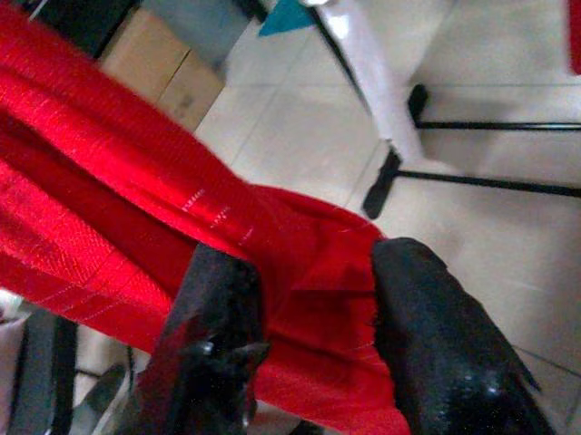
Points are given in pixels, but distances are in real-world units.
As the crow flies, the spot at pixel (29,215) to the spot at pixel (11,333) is 40.2 inches.
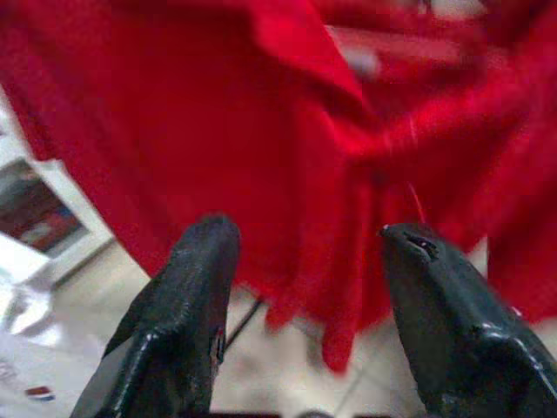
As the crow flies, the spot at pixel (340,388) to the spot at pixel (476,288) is 30.6 inches.
